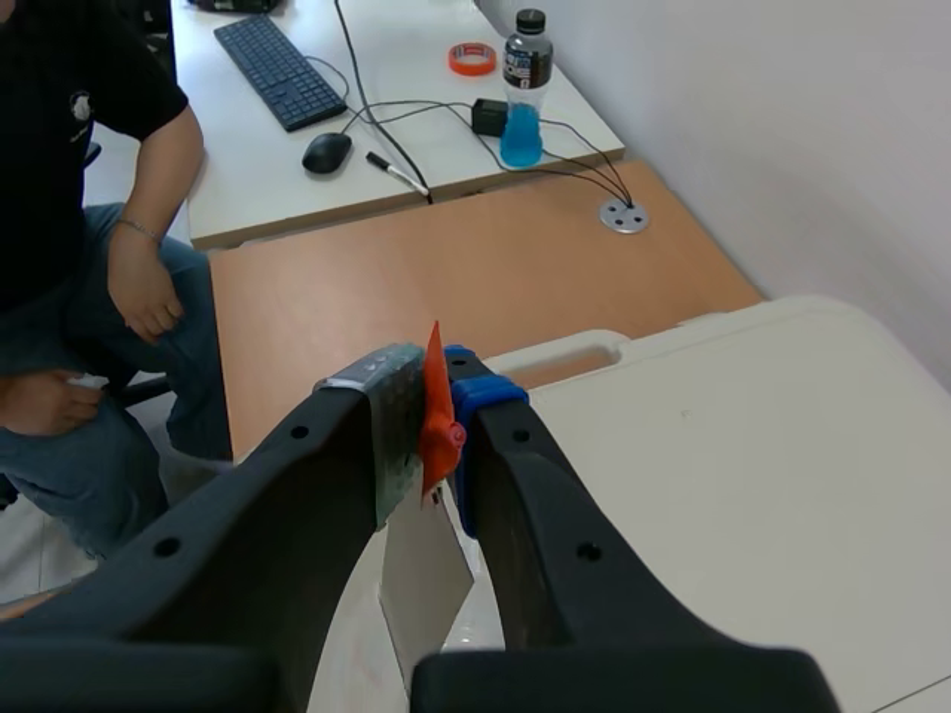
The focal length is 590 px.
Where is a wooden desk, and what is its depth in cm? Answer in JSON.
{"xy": [491, 275], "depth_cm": 80.0}
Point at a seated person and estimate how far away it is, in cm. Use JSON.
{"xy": [42, 164], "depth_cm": 74.2}
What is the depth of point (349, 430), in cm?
9.5
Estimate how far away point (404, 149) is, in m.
0.94
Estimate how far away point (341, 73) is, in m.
1.07
